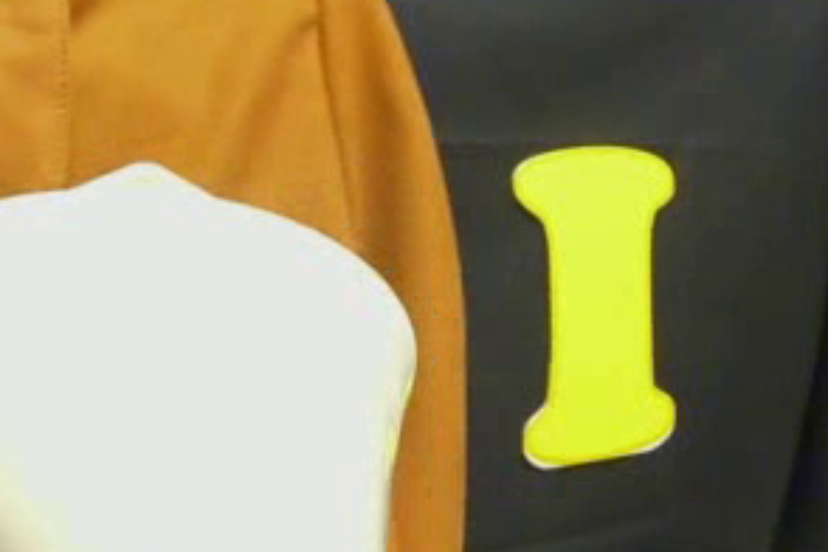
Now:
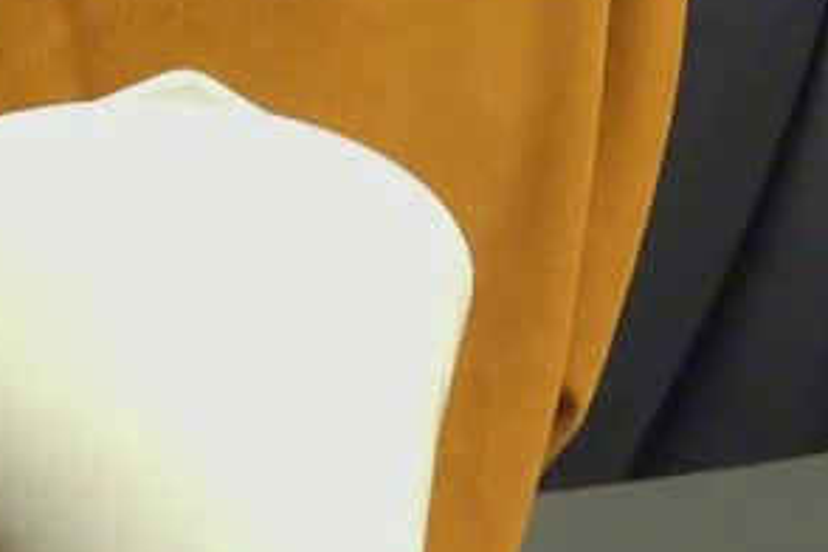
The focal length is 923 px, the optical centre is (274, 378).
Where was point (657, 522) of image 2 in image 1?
out of view
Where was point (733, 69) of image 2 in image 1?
[761, 175]
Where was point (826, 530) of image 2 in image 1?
out of view
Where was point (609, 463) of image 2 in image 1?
out of view
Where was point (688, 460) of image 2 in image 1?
out of view
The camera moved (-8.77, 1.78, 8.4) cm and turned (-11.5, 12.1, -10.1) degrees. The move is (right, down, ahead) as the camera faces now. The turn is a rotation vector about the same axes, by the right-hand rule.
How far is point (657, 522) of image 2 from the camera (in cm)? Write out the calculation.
Same point in image 1: out of view, so can't triangulate
Depth: about 40.8 cm
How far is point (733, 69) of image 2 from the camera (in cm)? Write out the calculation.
Same point in image 1: (761, 175)
Lens distortion: too large to triangulate
Depth: about 81.1 cm
